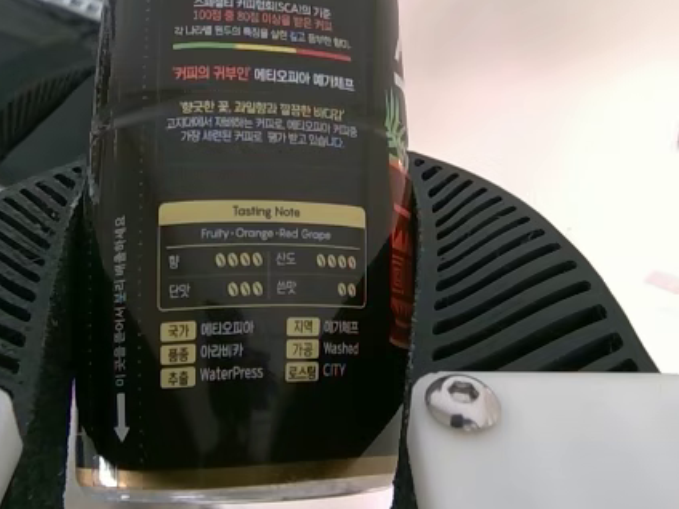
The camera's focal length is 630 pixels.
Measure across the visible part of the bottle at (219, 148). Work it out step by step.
Actual size: about 5.1 cm
Endpoints: (92, 148), (405, 148)
Size in the image = 405 - 92 = 313 px
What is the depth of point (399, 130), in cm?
10.6
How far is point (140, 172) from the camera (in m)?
0.09
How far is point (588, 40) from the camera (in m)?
0.36
